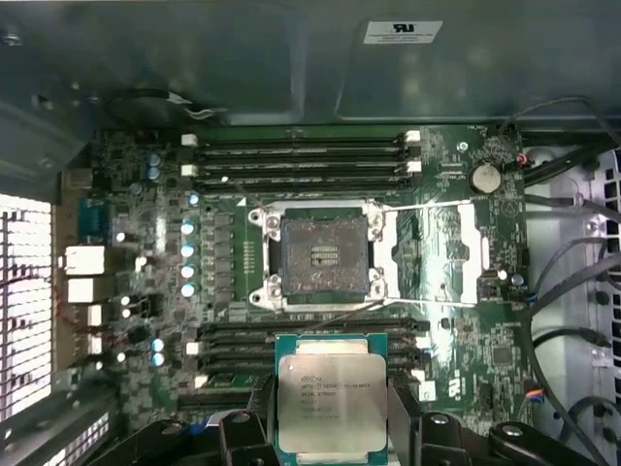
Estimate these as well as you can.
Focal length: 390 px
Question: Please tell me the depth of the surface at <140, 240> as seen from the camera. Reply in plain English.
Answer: Looking through the camera, the surface at <140, 240> is about 26.4 centimetres away.

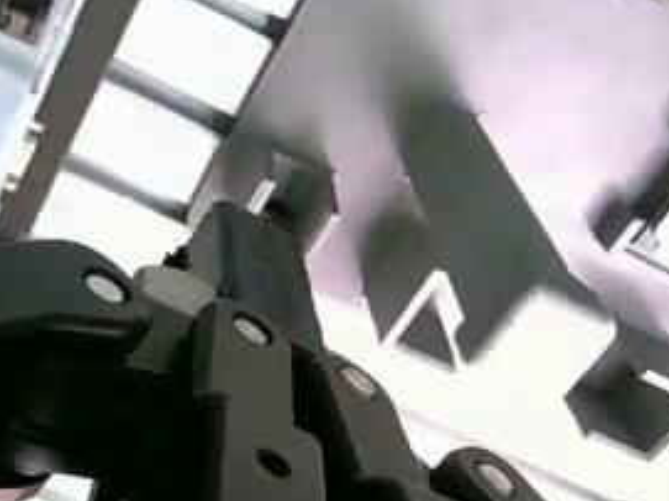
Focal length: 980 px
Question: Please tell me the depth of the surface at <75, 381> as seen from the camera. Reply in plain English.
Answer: Looking through the camera, the surface at <75, 381> is about 10.8 centimetres away.

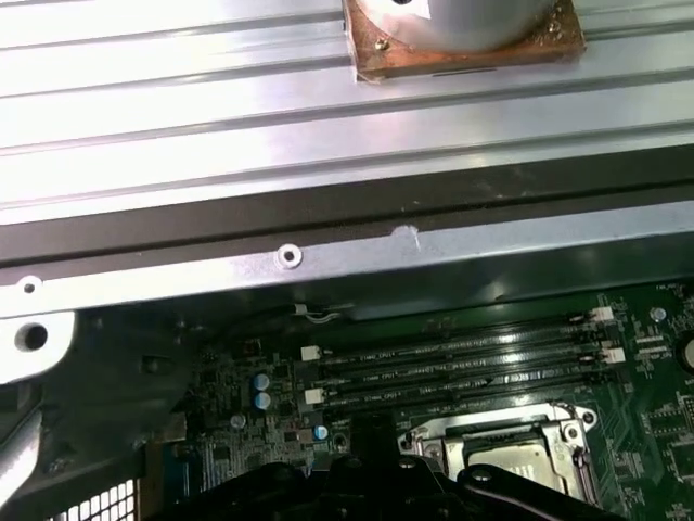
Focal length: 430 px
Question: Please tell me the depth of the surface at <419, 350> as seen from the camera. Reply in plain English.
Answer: Looking through the camera, the surface at <419, 350> is about 22.7 centimetres away.

